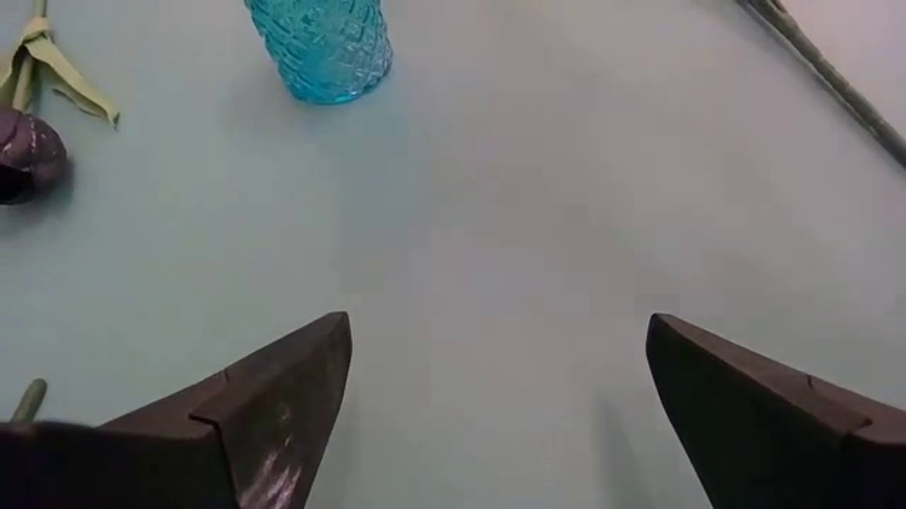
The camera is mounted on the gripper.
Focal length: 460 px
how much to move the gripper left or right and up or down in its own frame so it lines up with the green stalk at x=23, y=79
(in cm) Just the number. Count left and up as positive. [+23, +6]
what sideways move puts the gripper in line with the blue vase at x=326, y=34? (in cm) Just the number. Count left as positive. +6
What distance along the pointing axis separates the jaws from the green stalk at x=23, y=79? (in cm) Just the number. 15
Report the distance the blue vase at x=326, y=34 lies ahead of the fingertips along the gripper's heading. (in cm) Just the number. 11
